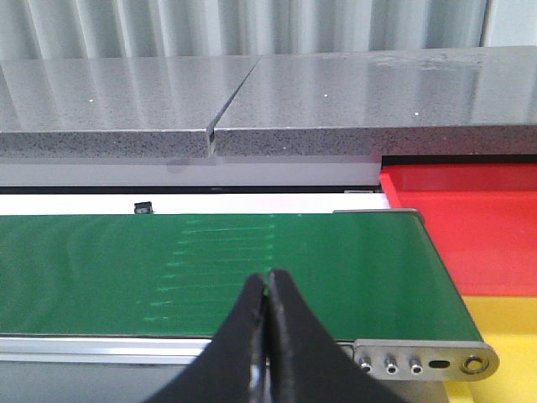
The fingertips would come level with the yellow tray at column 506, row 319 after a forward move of 6.8 in.
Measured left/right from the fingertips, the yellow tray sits 7.2 in to the right.
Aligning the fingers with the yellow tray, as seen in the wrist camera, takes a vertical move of 5.4 in down.
